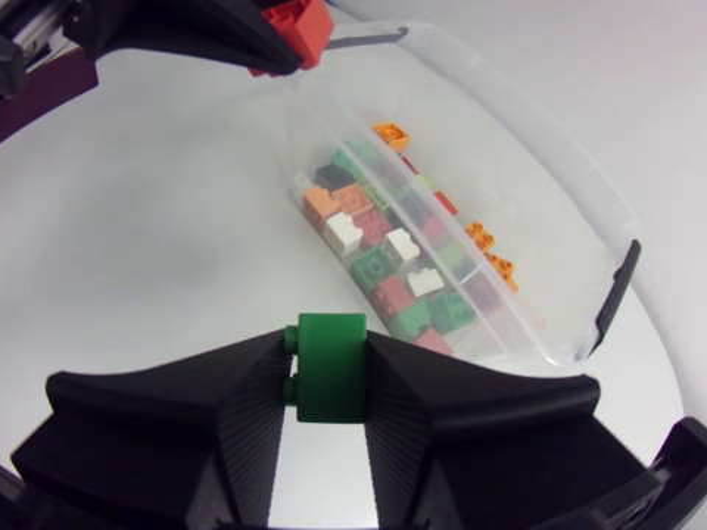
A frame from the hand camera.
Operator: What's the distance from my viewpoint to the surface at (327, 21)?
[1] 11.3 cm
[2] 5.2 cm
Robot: 1
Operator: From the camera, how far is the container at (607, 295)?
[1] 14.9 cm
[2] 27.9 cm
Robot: 1
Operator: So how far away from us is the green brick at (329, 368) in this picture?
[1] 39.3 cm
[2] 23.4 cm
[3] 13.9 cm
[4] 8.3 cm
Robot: 4
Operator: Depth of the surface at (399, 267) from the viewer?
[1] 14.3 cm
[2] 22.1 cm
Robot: 2
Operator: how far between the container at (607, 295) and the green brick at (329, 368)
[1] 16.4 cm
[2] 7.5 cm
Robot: 1
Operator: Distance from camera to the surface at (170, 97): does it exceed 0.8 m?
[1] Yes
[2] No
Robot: 2
